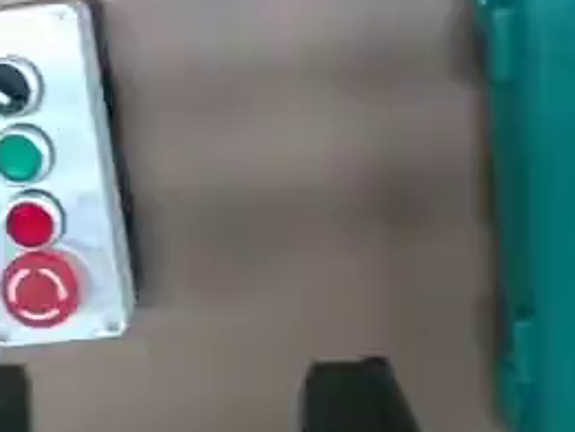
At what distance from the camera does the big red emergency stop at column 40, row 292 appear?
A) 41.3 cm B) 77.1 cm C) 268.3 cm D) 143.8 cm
A
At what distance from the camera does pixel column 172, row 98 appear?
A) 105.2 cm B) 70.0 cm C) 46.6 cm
C
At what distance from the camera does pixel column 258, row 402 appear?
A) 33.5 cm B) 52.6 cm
B
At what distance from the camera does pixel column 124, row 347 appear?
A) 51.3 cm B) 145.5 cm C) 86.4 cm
A
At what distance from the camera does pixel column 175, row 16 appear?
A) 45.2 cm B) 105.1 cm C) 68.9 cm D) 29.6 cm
A
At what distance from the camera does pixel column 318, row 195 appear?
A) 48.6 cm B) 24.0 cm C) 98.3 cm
A
